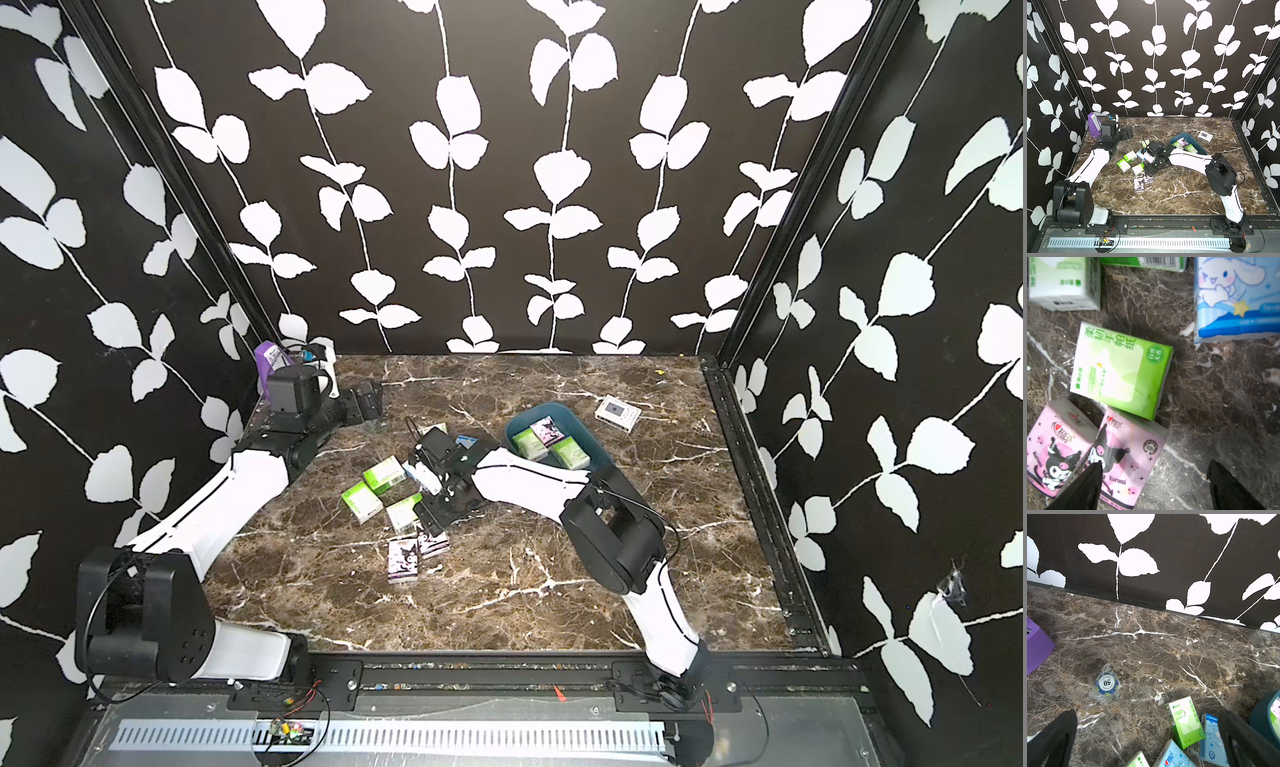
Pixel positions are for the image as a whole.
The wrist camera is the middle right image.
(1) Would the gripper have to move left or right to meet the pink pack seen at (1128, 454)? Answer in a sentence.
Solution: It's left for the pink pack seen at (1128, 454).
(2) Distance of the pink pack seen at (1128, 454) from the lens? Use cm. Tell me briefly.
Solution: Approximately 10.8 cm.
